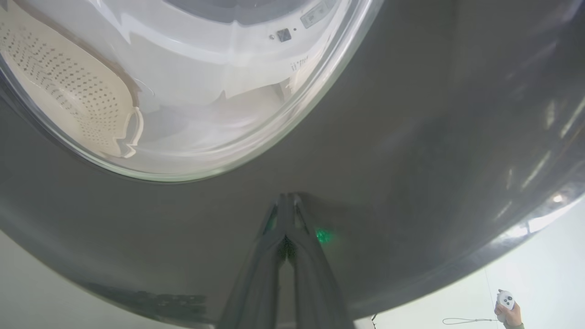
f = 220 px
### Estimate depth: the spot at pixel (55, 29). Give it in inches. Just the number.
12.6

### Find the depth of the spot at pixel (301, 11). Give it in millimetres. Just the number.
351

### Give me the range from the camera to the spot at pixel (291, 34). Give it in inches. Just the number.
15.2

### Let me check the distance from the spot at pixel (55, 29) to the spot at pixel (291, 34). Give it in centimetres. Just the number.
37.7

